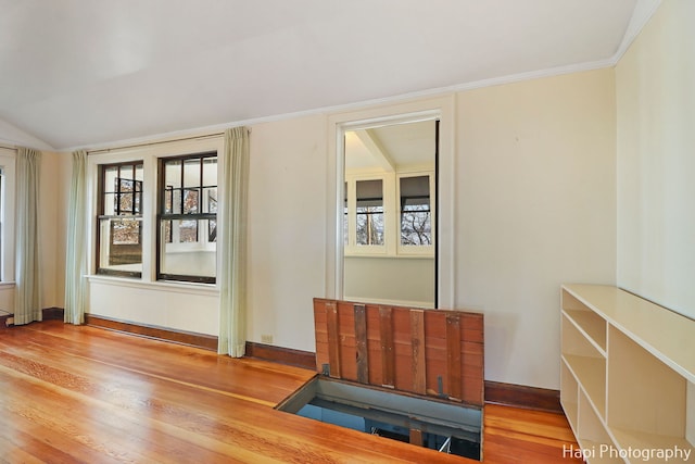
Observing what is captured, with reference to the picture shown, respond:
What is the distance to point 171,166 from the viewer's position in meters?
4.11

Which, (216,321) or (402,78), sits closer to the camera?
(402,78)

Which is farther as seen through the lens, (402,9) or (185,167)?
(185,167)

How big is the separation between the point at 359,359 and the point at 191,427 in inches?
52.0

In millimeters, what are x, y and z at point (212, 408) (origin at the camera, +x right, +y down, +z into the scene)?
(-996, 1296, 2377)

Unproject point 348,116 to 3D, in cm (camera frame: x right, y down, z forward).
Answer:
(1, -108, 302)

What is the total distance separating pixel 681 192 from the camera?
1.53 metres

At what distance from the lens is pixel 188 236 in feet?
13.3

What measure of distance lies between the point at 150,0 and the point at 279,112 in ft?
4.26

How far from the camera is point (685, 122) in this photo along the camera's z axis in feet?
4.90

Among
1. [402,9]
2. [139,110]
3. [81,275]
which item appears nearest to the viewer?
[402,9]

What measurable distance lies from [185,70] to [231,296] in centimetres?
215

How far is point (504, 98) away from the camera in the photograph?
2490 millimetres

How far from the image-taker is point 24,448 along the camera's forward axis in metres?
1.88

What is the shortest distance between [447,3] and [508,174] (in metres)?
1.24

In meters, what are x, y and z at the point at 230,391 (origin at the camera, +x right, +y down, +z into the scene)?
(-0.95, 1.31, 2.64)

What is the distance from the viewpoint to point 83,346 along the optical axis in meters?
3.68

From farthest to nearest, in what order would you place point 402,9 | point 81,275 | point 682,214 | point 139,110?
point 81,275, point 139,110, point 402,9, point 682,214

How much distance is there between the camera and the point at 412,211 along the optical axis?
12.1ft

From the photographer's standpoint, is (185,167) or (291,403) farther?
(185,167)

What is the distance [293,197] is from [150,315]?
2518 mm

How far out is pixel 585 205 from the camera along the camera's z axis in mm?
2285

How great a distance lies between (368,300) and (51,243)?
4782 millimetres
